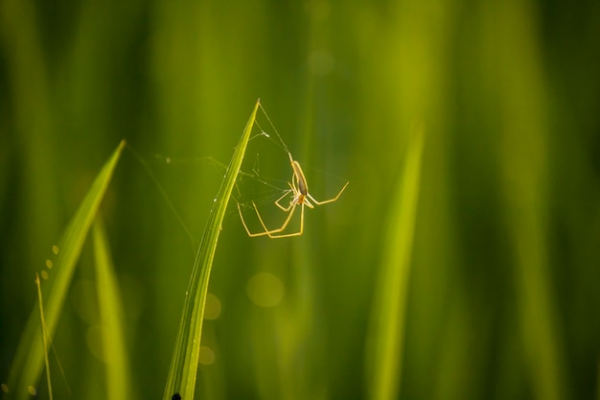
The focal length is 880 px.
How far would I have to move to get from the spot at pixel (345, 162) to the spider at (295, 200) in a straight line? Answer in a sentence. The spot at pixel (345, 162) and the spider at (295, 200) sit about 1.3 cm from each other.
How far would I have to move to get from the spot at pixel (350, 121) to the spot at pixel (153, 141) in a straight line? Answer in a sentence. The spot at pixel (350, 121) and the spot at pixel (153, 141) sit about 4.2 cm from each other.
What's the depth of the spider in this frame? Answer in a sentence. The camera is separated from the spider by 18.6 cm.
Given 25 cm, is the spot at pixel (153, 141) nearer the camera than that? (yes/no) yes
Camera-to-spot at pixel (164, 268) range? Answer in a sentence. The distance from the camera to the spot at pixel (164, 268) is 17.4 cm.
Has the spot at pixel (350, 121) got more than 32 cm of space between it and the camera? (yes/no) no
